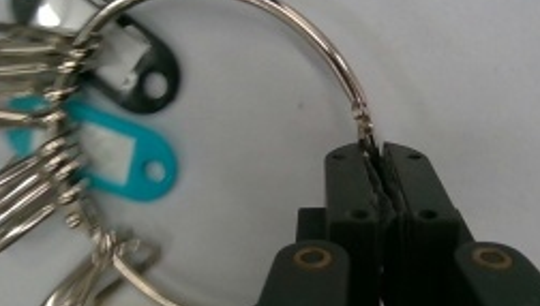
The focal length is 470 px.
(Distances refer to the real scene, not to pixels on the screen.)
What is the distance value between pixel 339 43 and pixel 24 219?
0.329 ft

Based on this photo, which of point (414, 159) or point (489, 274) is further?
point (414, 159)

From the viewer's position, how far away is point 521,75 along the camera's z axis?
10.6 centimetres

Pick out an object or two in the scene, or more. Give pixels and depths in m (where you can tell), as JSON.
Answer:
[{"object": "big wire ring", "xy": [234, 1]}, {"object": "black tag", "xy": [133, 60], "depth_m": 0.125}, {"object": "teal tag", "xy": [121, 157], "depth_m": 0.133}]

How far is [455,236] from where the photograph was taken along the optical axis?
72 mm

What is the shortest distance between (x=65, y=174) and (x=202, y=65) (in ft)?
0.157

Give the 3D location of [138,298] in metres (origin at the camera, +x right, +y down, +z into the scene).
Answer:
(-0.039, 0.044, 0.145)

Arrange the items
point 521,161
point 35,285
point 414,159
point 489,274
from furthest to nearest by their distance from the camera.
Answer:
1. point 35,285
2. point 521,161
3. point 414,159
4. point 489,274

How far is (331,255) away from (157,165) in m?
0.074

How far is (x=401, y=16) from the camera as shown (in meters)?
0.109

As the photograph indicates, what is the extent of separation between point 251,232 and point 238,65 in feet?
0.151

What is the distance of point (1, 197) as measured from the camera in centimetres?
13.9

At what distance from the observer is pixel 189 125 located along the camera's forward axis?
12.8 centimetres

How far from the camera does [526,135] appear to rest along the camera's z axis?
0.109 metres

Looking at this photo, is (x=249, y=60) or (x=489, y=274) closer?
(x=489, y=274)

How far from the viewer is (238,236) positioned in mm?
133

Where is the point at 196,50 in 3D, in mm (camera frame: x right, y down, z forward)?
(-18, -26, 123)

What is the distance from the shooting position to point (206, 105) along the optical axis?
0.126 metres
